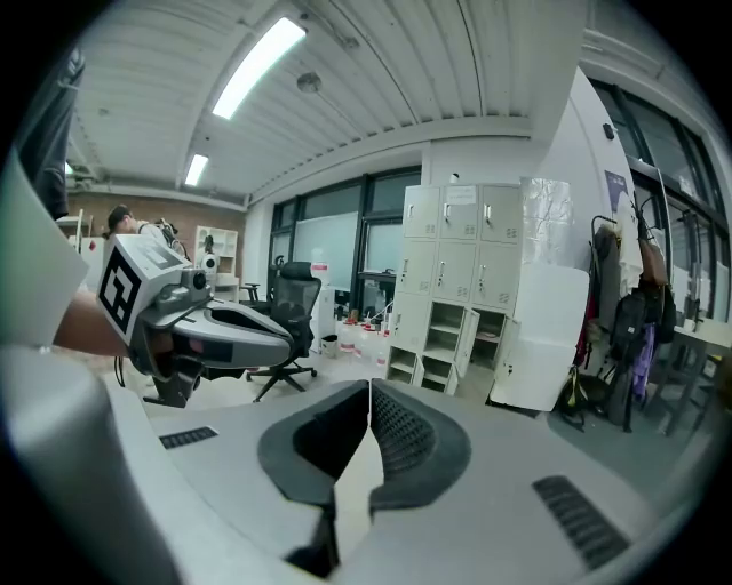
The camera sees the point at (361, 363) at a depth of 1.96 meters.
The straight-line distance between the point at (361, 363) and the point at (248, 199) is 5.17 meters.
Of the point at (363, 230) and the point at (296, 294), the one sitting further away is the point at (363, 230).
Of the point at (248, 199) and the point at (360, 240), the more distant from the viewpoint is the point at (248, 199).
The distance from the camera to the point at (248, 223) is 4.09 meters.
Looking through the camera, the point at (379, 323) is about 2.26 meters away.
